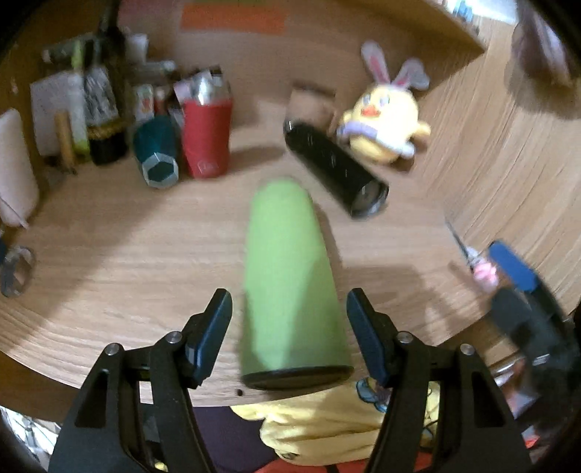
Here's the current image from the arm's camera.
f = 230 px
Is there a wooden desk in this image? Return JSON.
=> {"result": true}
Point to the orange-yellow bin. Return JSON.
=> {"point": null}
